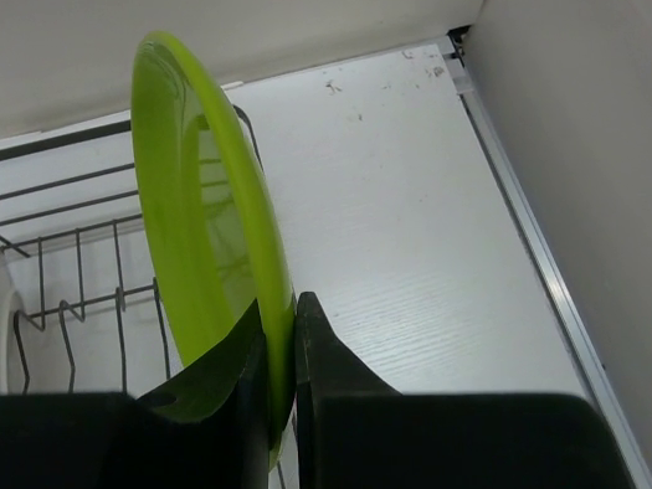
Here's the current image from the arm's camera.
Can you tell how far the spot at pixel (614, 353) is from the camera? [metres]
roughly 0.387 metres
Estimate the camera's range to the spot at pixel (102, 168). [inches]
roughly 16.6 inches
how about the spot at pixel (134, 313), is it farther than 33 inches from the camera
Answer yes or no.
no
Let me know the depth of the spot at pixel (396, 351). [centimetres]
roughly 37.1 centimetres
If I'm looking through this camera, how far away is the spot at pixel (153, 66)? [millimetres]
roughly 178 millimetres
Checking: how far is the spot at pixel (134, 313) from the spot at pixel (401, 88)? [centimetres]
roughly 30.3 centimetres
